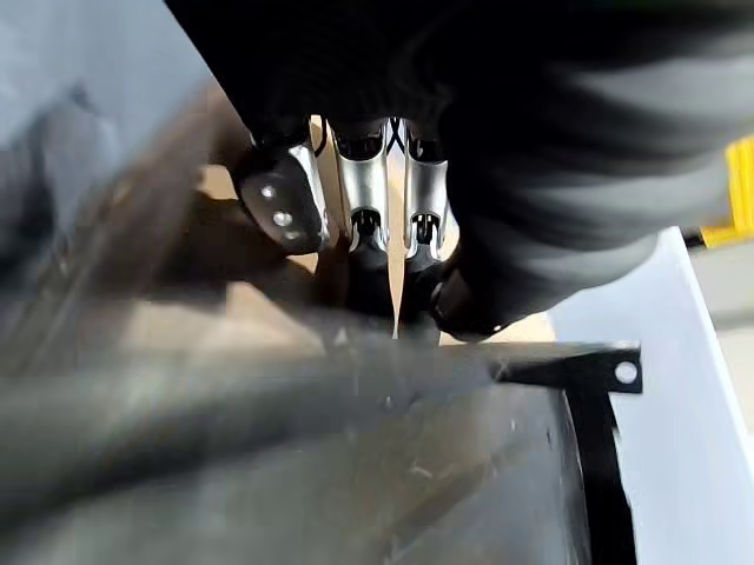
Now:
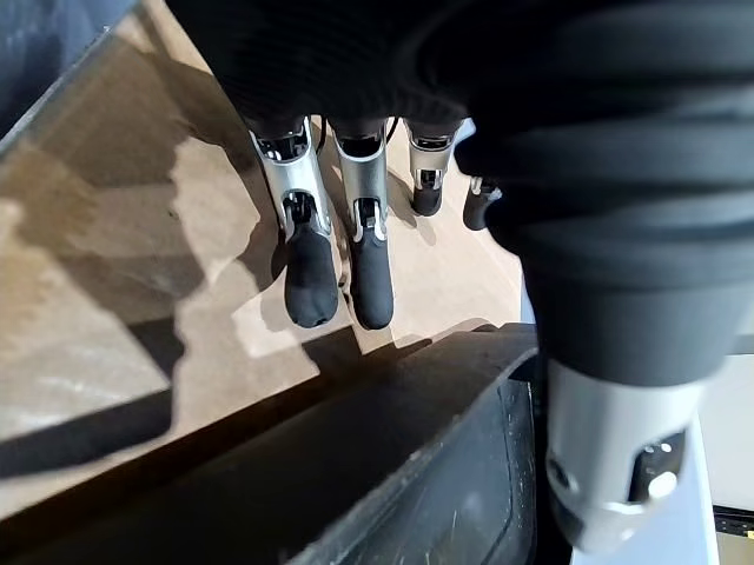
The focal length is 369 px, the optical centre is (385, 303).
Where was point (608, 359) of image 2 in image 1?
on the gripper
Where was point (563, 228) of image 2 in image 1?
on the gripper
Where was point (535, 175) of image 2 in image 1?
on the gripper
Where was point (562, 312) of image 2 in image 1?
on the gripper
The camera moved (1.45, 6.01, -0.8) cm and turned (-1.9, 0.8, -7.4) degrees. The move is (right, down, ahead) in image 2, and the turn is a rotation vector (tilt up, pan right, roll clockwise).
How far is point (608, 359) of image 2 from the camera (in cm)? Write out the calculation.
In image 1: it moves with the camera, so can't triangulate
Estimated depth: about 5.6 cm
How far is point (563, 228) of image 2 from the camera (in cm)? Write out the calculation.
In image 1: it moves with the camera, so can't triangulate
Estimated depth: about 5.2 cm
